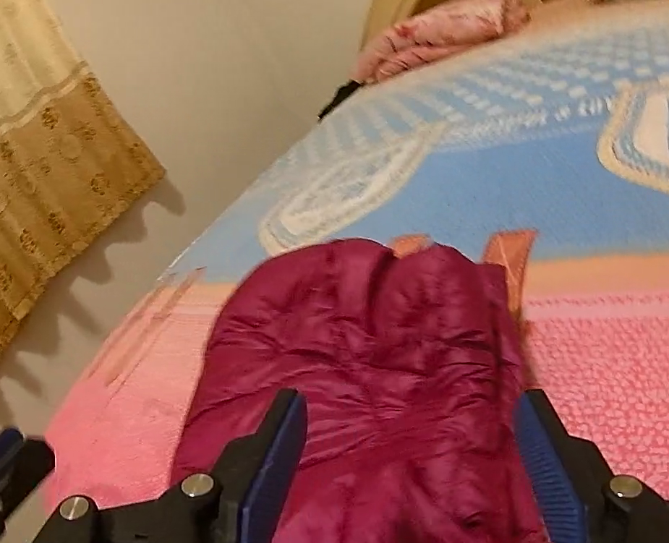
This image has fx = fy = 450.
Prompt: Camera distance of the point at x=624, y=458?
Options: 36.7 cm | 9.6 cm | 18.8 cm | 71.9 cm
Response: 18.8 cm

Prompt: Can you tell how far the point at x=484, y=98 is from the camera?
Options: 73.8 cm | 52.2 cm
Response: 73.8 cm

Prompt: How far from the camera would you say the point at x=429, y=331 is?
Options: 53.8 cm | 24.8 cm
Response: 24.8 cm

